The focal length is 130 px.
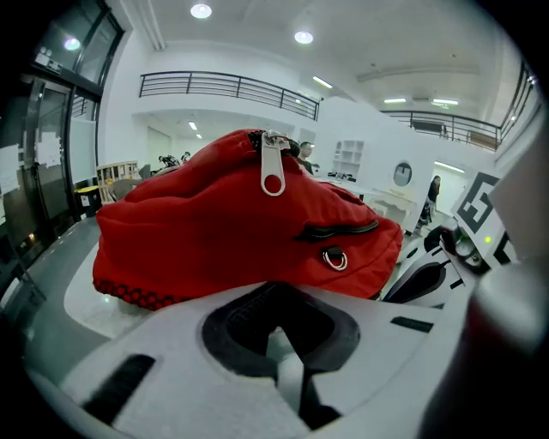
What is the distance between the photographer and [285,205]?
0.116 metres

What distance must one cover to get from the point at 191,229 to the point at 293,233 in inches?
3.76

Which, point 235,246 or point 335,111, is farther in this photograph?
point 335,111

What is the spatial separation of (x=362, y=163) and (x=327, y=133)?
167.6 centimetres

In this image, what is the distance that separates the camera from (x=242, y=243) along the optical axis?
115mm

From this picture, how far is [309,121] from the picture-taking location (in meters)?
3.936

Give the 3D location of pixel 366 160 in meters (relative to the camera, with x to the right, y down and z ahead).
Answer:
(2.344, -1.481, 2.724)

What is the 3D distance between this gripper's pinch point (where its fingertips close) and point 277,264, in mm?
14

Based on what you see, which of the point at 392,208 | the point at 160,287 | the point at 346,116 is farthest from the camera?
the point at 346,116

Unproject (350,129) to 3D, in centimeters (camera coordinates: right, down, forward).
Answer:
(214.4, -251.8, 292.4)

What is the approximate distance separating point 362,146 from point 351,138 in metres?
0.435

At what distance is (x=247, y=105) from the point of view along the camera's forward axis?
10.292 feet

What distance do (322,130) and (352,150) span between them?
1.435m

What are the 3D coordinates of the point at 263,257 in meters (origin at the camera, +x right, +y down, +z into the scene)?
(-0.010, 0.036, 0.117)

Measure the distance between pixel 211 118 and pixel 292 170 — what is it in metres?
5.183

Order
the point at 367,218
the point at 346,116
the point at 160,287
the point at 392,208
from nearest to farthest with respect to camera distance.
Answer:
the point at 160,287
the point at 367,218
the point at 392,208
the point at 346,116

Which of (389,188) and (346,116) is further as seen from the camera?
(346,116)

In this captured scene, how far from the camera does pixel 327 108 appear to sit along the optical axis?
3446 millimetres

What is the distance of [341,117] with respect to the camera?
3.060 meters

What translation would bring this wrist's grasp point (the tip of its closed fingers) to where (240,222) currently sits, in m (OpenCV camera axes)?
(-0.038, -0.050, 0.002)

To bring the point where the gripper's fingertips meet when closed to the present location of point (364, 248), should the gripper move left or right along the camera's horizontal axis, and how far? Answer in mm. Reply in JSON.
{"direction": "right", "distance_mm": 113}

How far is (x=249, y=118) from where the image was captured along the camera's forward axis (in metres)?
3.582

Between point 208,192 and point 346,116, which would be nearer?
point 208,192

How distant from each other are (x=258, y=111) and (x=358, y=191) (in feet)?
13.372

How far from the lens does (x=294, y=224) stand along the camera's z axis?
0.117 m

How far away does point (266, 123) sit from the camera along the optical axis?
3880mm
